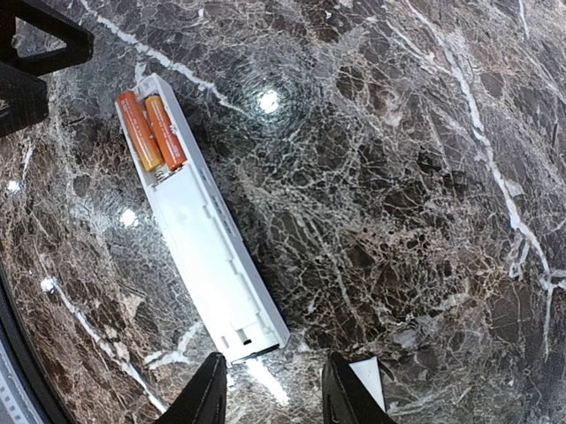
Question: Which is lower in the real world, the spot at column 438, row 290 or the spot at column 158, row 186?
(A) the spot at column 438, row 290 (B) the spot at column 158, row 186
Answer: A

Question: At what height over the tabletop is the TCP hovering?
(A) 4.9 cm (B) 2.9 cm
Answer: A

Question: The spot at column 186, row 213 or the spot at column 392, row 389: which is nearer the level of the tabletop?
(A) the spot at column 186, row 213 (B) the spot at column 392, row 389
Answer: B

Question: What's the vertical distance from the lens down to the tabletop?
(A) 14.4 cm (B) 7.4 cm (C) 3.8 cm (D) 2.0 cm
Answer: A

